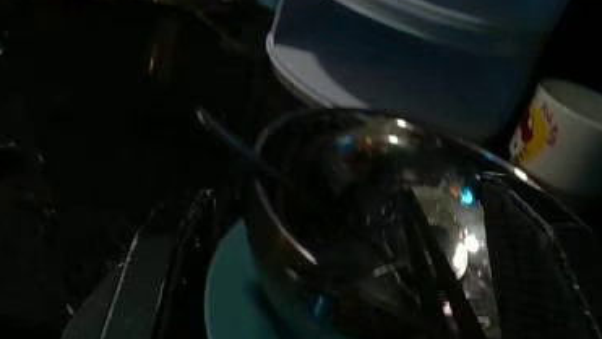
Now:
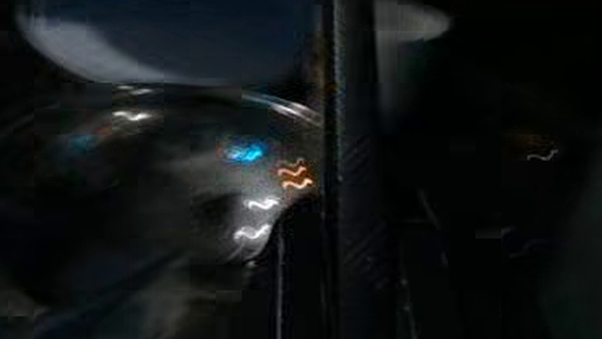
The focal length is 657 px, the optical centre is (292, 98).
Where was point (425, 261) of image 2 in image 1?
on the gripper
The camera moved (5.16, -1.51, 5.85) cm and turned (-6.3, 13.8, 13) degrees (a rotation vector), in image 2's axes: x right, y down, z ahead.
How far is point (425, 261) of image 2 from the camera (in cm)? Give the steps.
Match in image 1: it moves with the camera, so can't triangulate
Depth ~ 8.1 cm
